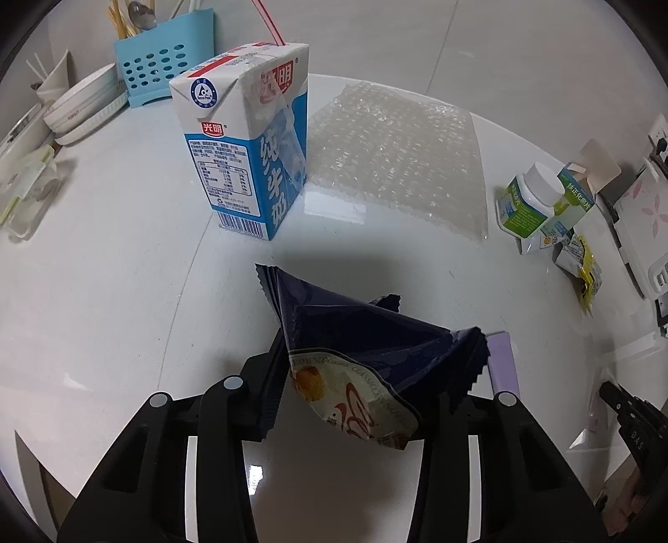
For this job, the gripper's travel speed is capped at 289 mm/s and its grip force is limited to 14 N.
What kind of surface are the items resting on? A glossy white tabletop
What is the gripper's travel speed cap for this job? 289 mm/s
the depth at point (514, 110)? 27.7 centimetres or so.
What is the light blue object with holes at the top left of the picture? A plastic utensil holder
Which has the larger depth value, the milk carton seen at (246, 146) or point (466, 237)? Point (466, 237) sits farther back.
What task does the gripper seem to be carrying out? It seems to be picking up or moving an item of packaging.
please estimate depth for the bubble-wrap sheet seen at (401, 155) Depth: 22.0 centimetres.
